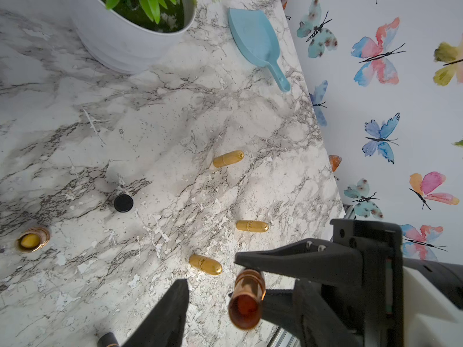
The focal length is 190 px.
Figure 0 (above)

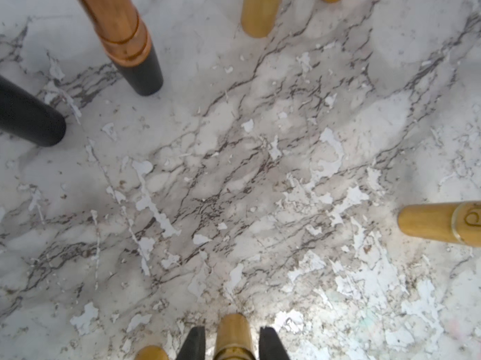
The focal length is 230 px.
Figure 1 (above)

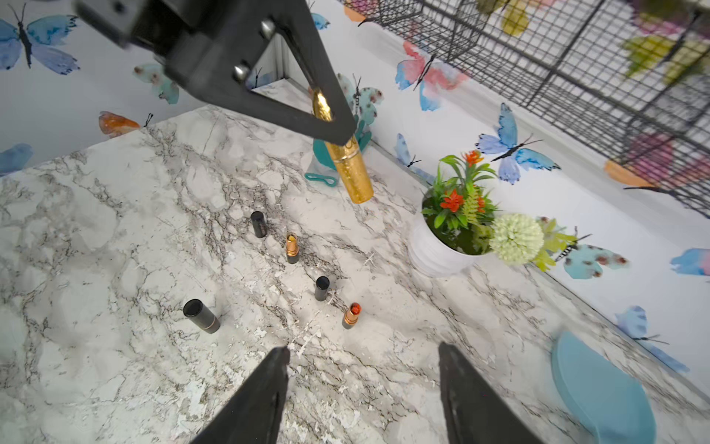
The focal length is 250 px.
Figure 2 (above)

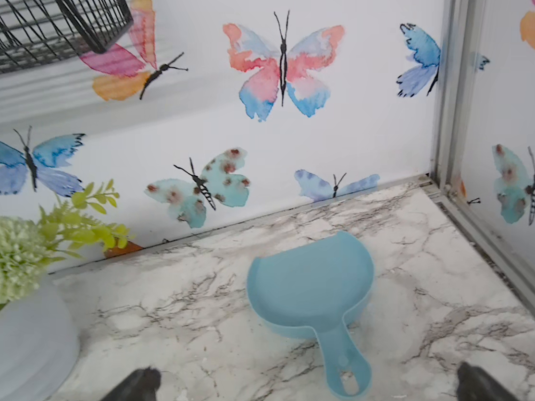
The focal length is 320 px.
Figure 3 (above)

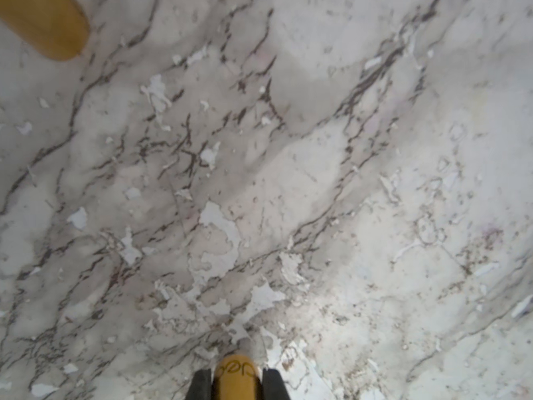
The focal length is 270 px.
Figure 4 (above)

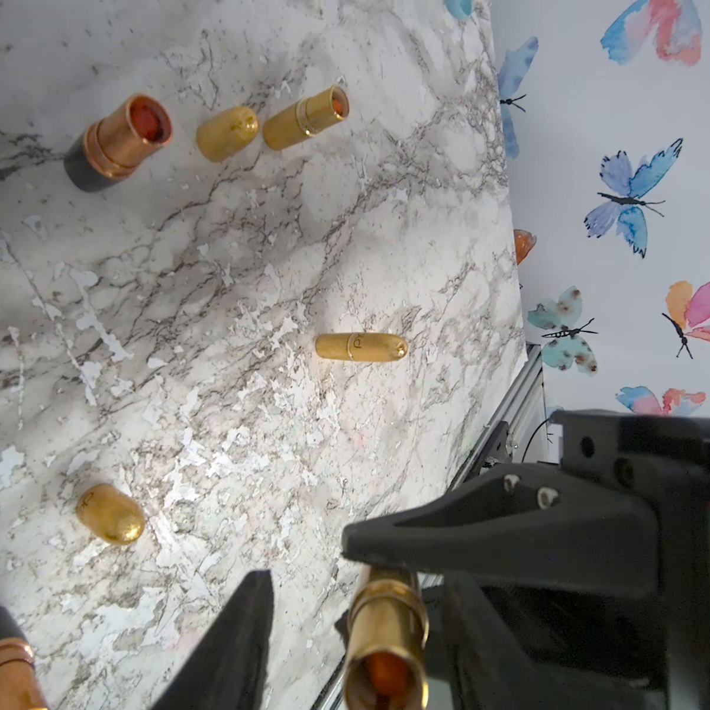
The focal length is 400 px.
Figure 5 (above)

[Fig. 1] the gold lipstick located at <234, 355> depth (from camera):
8.9 centimetres
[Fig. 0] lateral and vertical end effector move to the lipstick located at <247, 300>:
0.4 centimetres to the right, 2.7 centimetres down
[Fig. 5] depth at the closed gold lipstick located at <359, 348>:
26.8 centimetres
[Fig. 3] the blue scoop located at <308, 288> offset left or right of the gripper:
1.0 centimetres to the right
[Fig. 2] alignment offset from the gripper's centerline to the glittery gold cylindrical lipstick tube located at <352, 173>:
0.4 centimetres to the left, 4.2 centimetres up
